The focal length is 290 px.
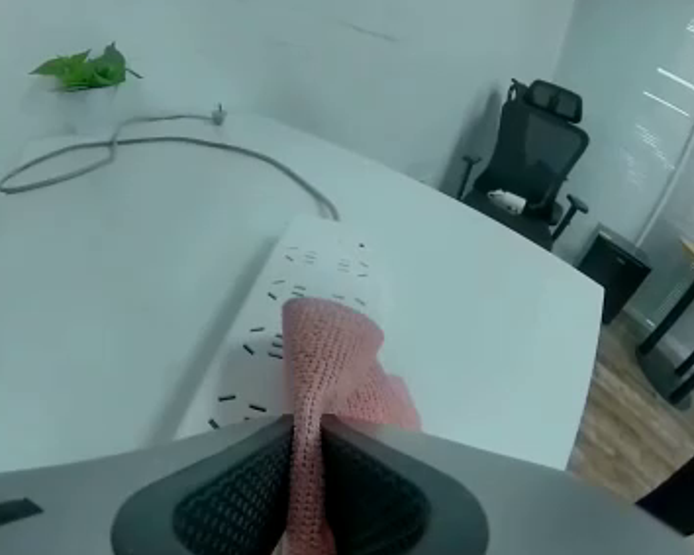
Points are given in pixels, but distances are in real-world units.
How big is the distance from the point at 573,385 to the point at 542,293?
128 millimetres

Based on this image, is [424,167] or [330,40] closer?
[330,40]

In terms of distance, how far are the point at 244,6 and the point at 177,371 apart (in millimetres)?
899

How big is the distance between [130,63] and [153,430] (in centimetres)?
78.0

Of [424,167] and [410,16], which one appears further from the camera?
[424,167]

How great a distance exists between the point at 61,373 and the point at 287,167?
1.288 feet

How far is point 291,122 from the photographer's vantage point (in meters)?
0.91

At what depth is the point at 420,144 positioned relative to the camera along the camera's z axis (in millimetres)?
1546

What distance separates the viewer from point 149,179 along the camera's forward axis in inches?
13.37

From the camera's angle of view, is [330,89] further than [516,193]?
No

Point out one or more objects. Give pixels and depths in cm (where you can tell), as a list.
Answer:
- cloth (332, 381): 10.5 cm
- strip (281, 293)

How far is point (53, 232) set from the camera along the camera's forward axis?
0.725 feet

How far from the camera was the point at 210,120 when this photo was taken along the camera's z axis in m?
0.64

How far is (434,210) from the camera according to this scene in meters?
0.43

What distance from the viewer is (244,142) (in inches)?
20.81

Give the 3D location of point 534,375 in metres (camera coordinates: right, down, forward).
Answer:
(0.158, 0.082, 0.225)

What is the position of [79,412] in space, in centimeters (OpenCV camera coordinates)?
(-15.1, 7.9, 12.2)

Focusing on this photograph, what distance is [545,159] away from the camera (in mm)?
1537
